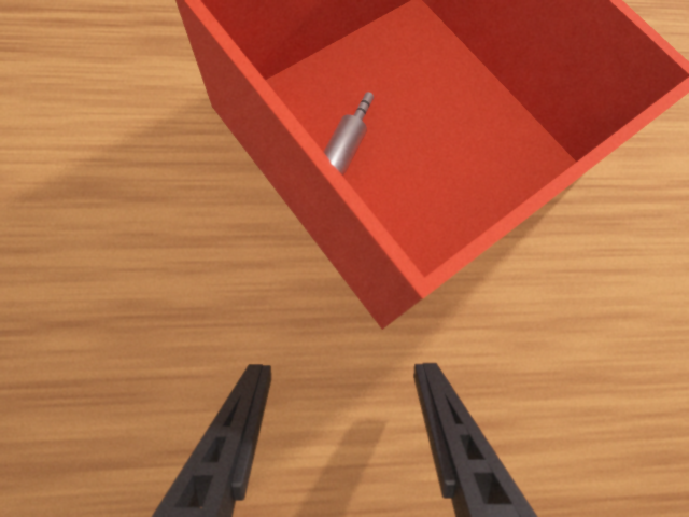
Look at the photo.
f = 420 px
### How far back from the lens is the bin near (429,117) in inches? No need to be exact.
6

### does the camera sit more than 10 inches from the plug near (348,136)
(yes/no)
no

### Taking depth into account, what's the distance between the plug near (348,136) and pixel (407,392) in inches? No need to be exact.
3

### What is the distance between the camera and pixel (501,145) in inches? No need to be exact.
6

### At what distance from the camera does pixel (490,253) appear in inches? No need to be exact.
6

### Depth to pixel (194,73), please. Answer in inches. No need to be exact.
6

